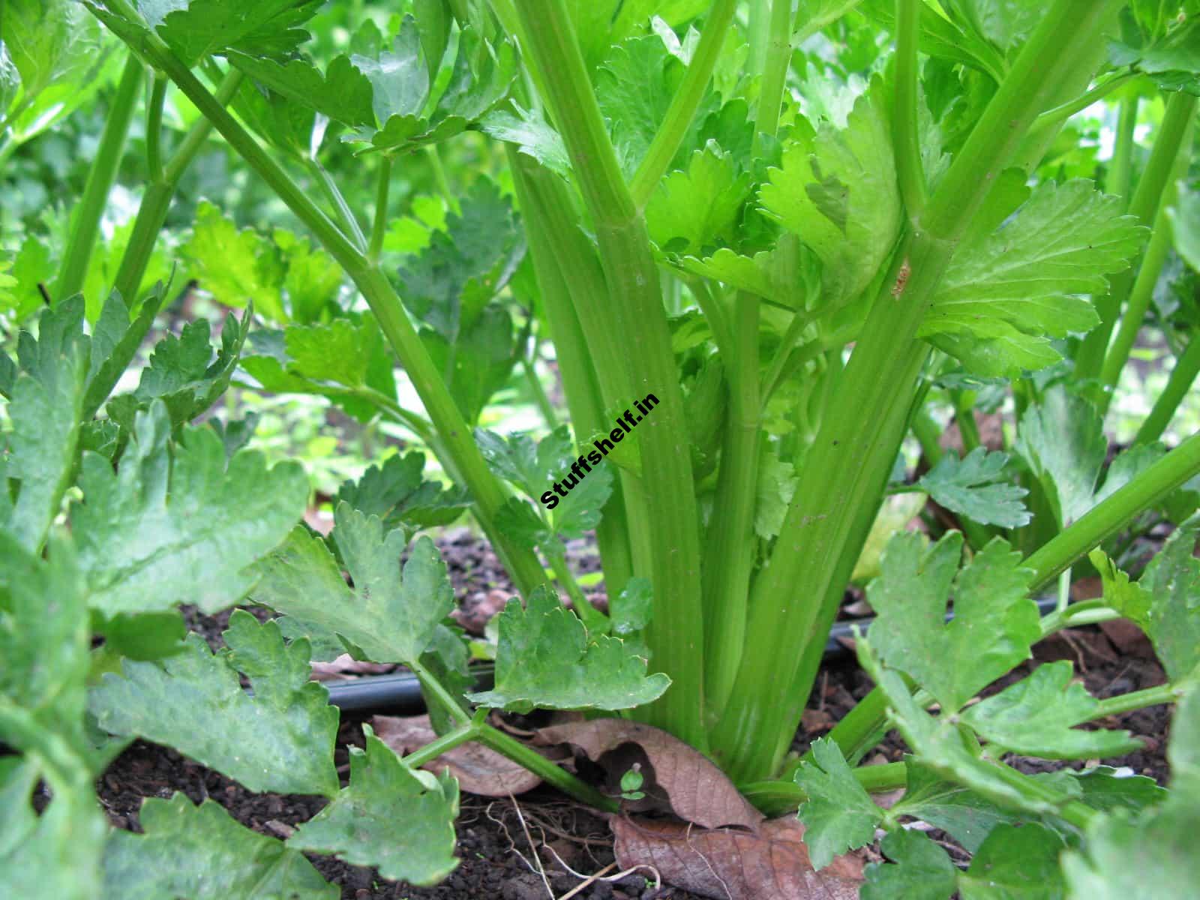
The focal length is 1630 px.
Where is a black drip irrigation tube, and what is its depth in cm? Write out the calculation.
Pixel: (408, 687)
Edge pixels: (330, 699), (1056, 603)
Apparent size = sqrt((1056 - 330)^2 + (699 - 603)^2) = 732 px
Actual size ≈ 33.2 cm
Distance from the camera = focal length * actual size / apparent size = 1630 * 33.2 / 732 = 73.9 cm
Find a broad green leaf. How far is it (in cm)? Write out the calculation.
Pixel: (226, 711)
Edge pixels: (103, 679), (336, 735)
Apparent size = sqrt((336 - 103)^2 + (735 - 679)^2) = 240 px
Actual size ≈ 7.9 cm
Distance from the camera = focal length * actual size / apparent size = 1630 * 7.9 / 240 = 53.7 cm
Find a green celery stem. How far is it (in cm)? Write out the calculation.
Pixel: (100, 183)
Edge pixels: (61, 298), (138, 58)
Apparent size = sqrt((138 - 61)^2 + (298 - 58)^2) = 252 px
Actual size ≈ 11.0 cm
Distance from the camera = focal length * actual size / apparent size = 1630 * 11.0 / 252 = 71.2 cm
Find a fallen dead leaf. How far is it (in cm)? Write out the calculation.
Pixel: (658, 769)
Edge pixels: (543, 729), (761, 820)
Apparent size = sqrt((761 - 543)^2 + (820 - 729)^2) = 236 px
Actual size ≈ 9.2 cm
Distance from the camera = focal length * actual size / apparent size = 1630 * 9.2 / 236 = 63.5 cm
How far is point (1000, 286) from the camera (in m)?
0.57
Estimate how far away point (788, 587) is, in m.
0.60
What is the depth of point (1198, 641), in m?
0.54
